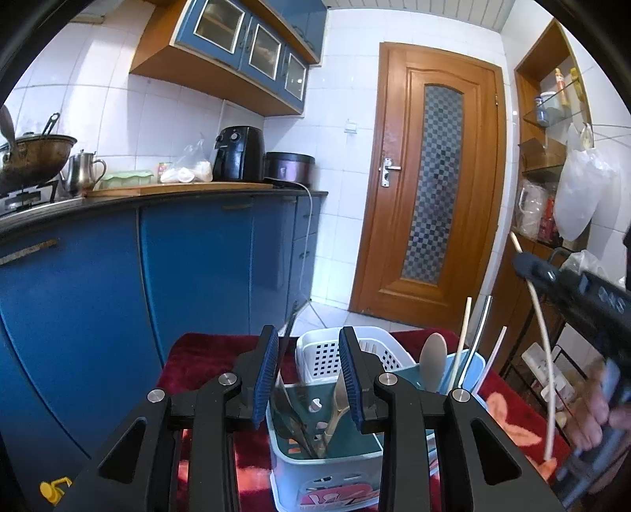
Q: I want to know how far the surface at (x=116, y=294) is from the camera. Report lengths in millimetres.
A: 407
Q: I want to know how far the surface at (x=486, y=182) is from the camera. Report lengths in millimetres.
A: 1131
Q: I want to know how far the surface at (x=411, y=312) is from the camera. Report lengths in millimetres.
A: 1518
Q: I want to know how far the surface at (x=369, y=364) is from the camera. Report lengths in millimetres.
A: 91
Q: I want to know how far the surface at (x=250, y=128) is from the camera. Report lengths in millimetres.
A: 951
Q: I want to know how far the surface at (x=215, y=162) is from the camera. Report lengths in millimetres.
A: 933
